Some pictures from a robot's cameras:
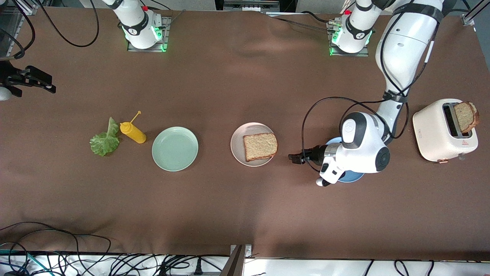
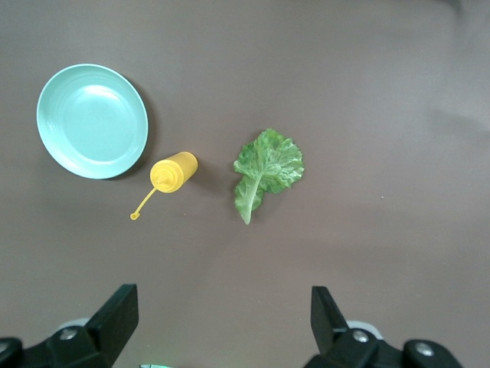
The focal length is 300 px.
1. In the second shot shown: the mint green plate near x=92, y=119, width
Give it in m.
0.199
